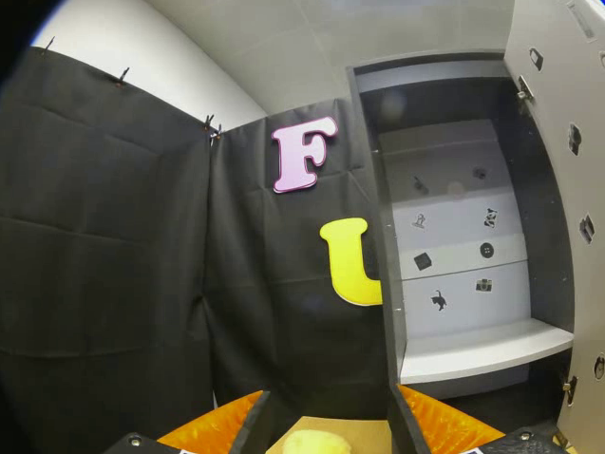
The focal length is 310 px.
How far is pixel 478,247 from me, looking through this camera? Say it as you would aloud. six hundred seventy millimetres
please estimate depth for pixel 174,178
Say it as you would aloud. one thousand one hundred eighty-five millimetres
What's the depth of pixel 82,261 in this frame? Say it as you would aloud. seven hundred sixty-one millimetres
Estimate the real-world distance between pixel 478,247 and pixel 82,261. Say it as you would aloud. one thousand one hundred forty-five millimetres
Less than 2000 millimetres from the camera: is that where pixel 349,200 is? yep
